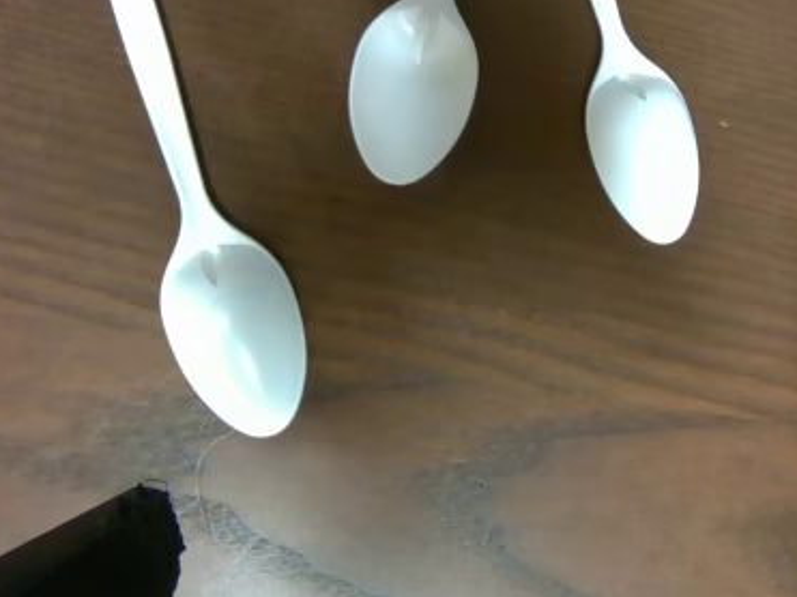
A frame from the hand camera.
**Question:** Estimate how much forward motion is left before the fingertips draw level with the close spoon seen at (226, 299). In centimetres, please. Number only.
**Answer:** 10.5

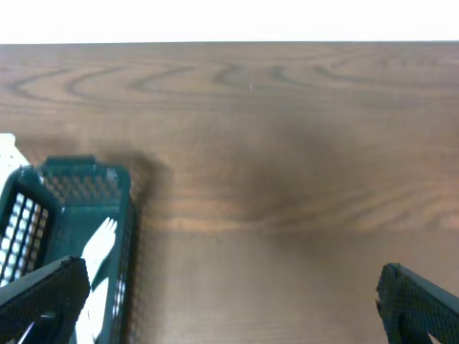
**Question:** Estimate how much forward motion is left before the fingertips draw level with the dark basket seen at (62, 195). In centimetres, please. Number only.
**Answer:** 24.9

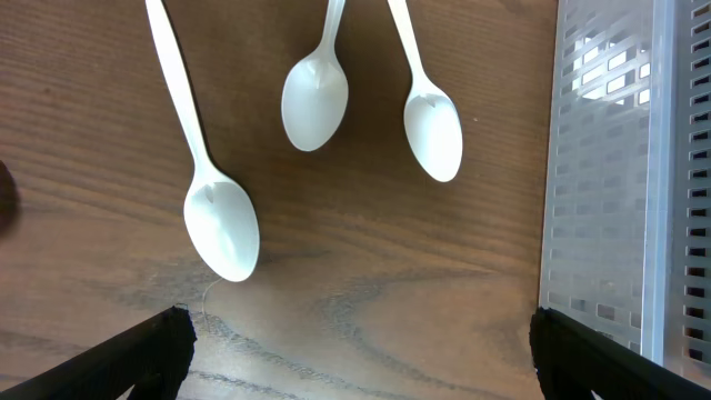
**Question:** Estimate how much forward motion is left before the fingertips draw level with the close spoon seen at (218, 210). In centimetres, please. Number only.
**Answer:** 10.5

